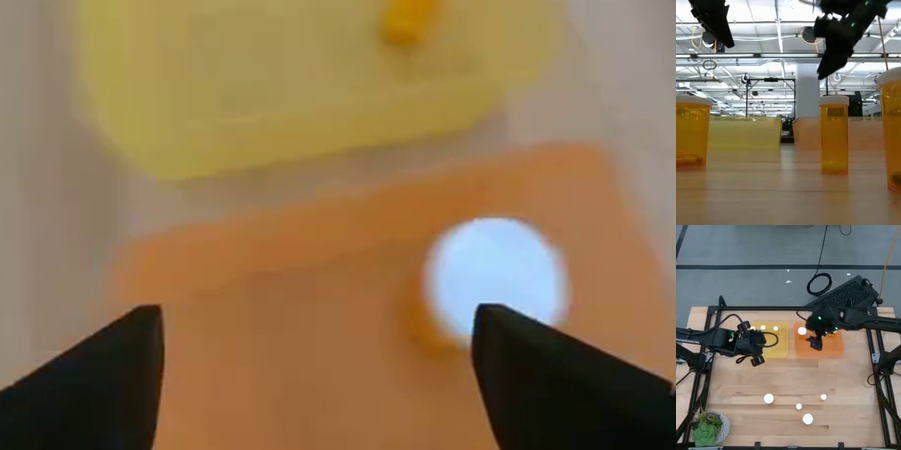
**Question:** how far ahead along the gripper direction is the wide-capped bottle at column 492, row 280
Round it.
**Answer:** 10 cm.

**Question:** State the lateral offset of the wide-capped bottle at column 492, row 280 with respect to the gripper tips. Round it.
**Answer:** 7 cm to the right.

